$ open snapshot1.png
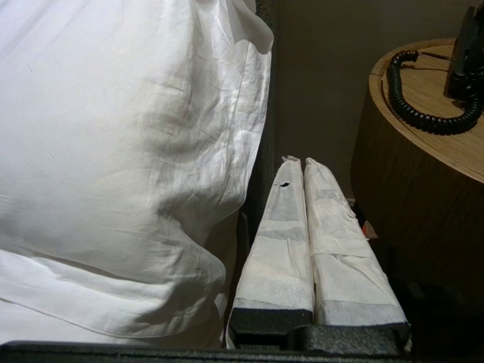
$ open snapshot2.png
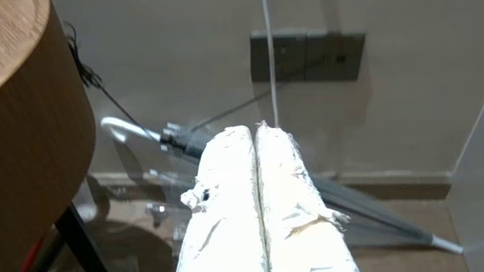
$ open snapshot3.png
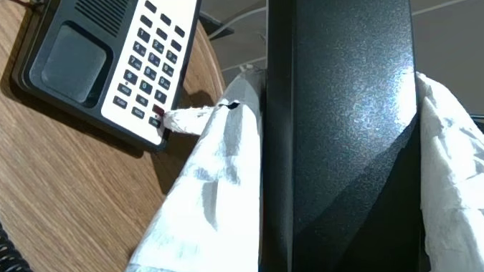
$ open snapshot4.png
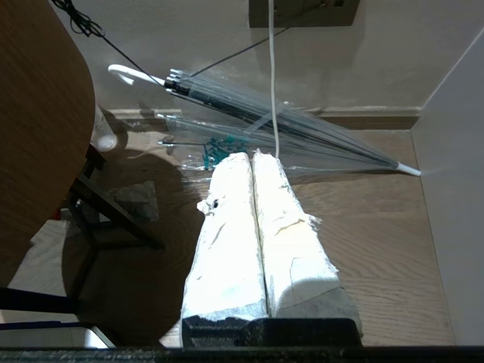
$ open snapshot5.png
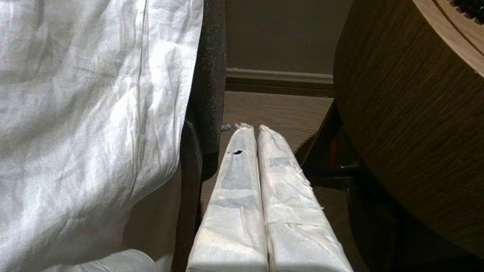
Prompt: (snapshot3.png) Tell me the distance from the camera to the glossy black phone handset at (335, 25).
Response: 9.8 cm

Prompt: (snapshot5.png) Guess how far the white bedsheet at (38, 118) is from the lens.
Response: 15.0 cm

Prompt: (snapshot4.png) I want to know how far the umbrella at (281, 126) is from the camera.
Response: 69.8 cm

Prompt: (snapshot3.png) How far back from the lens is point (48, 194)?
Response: 39.8 cm

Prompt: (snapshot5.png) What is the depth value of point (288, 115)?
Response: 85.3 cm

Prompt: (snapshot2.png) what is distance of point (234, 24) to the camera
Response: 68.6 cm

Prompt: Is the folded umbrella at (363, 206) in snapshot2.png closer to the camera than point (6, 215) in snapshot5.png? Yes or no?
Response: No

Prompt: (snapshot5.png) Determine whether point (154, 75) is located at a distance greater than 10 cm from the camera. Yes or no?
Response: Yes

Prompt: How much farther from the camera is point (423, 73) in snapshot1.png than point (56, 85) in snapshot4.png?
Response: 16.2 cm

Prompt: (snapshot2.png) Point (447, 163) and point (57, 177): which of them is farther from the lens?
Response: Point (447, 163)

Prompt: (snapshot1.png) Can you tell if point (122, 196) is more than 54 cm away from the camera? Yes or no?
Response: No

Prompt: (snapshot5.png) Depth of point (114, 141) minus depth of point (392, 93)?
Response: -8.3 cm

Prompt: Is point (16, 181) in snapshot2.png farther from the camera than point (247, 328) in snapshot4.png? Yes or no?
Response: Yes

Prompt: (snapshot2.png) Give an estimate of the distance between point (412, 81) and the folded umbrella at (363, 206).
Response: 24.9 cm

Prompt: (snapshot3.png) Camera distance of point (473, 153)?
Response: 8.0 cm

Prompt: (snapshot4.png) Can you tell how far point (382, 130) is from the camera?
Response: 84.5 cm

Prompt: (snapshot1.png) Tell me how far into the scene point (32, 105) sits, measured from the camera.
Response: 27.4 cm

